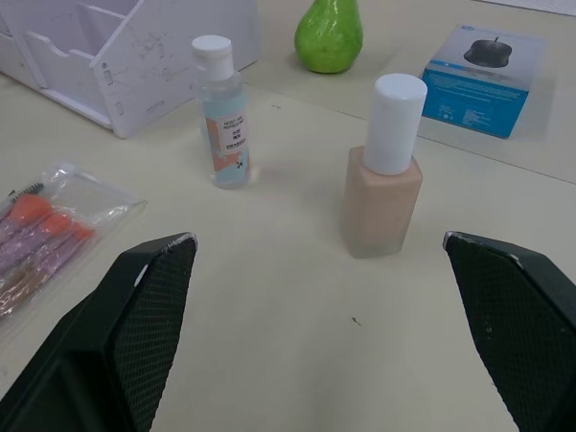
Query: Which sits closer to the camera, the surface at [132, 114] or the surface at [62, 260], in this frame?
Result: the surface at [62, 260]
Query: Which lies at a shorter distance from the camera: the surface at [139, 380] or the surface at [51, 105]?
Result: the surface at [139, 380]
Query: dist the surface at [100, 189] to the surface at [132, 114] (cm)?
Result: 8.2 cm
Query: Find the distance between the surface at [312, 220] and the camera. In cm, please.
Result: 25.1 cm
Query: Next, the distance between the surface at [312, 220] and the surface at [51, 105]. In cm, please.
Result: 28.8 cm
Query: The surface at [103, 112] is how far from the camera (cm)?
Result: 31.2 cm
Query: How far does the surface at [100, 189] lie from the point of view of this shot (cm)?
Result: 27.2 cm
